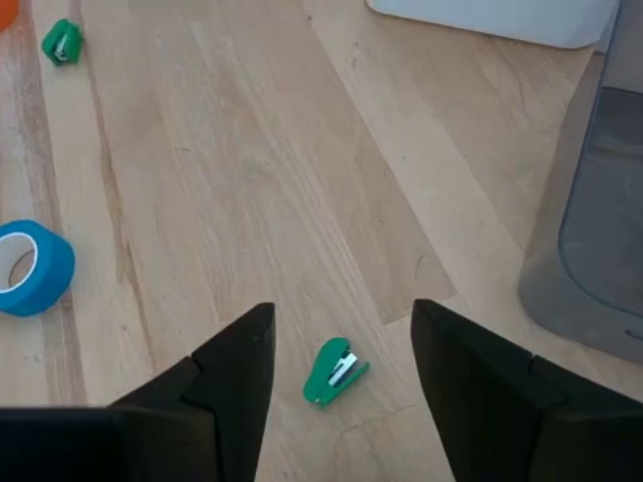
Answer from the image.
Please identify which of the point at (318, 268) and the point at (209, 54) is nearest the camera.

The point at (318, 268) is the nearer one.

